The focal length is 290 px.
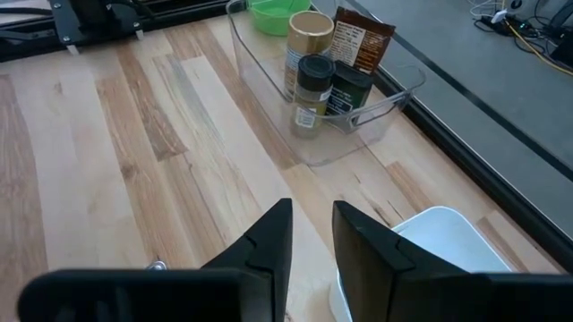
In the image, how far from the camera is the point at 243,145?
0.40 metres

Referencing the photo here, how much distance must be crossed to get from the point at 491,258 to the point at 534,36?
303.6cm

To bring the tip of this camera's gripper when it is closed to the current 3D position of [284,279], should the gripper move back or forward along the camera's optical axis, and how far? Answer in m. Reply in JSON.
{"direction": "back", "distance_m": 0.031}

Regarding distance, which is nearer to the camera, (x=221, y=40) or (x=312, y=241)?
(x=312, y=241)

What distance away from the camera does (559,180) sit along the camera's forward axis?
5.079ft

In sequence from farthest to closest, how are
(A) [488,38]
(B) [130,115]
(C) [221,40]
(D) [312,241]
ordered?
(A) [488,38] → (C) [221,40] → (B) [130,115] → (D) [312,241]

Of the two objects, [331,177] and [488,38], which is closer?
[331,177]

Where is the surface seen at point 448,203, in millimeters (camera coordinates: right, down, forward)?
(207, 52, 372)

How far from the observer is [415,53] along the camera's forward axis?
2156mm

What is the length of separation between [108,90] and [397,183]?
17.38 inches

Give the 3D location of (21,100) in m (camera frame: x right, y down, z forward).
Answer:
(-0.380, -0.089, 0.414)

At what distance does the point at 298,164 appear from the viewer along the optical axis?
0.39 m

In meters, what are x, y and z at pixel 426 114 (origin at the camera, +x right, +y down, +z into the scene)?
(0.210, -0.072, 0.436)

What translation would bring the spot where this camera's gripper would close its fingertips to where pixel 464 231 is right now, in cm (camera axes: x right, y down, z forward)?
(15.3, 4.5, 15.8)

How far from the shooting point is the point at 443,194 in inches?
14.93

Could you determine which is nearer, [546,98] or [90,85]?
[90,85]

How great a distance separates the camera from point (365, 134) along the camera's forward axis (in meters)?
0.39

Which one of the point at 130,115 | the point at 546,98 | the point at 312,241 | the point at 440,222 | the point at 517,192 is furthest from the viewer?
the point at 546,98

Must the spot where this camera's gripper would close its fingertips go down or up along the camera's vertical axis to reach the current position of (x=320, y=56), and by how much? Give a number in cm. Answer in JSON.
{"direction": "up", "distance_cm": 14.5}

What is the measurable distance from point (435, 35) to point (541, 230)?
2.42m

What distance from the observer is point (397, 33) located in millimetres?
2288

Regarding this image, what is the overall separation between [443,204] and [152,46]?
0.52m

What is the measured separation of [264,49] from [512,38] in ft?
9.04

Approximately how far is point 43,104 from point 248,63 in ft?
0.98

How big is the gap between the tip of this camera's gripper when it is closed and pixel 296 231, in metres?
0.23

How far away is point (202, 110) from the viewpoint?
431 millimetres

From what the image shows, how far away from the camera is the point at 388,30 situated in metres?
0.37
